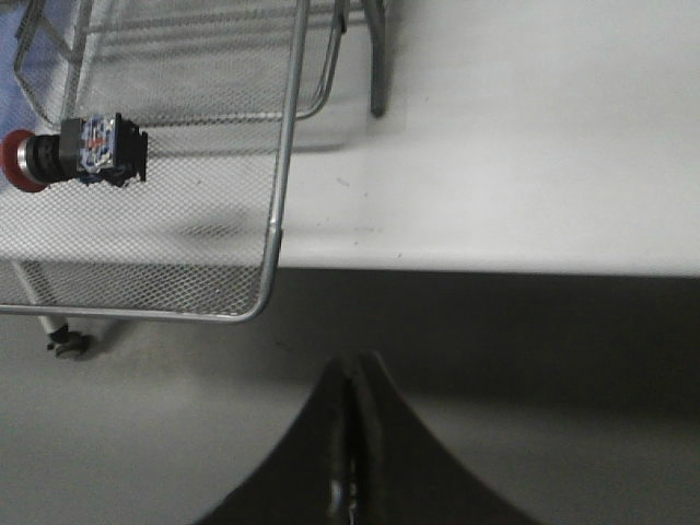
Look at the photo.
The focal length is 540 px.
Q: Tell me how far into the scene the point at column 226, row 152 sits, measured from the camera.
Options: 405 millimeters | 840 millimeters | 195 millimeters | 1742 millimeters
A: 405 millimeters
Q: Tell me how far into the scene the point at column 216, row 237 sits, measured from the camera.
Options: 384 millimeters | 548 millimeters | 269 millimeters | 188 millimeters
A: 384 millimeters
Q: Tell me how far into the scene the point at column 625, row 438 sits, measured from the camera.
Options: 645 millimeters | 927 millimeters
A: 927 millimeters
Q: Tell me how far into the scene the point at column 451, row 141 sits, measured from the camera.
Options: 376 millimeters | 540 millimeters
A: 376 millimeters
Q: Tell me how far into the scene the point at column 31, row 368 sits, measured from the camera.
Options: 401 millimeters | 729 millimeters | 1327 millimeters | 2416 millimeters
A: 1327 millimeters
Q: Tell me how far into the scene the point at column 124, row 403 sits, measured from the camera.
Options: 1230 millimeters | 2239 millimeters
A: 1230 millimeters
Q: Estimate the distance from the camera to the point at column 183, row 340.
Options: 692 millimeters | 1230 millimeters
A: 1230 millimeters
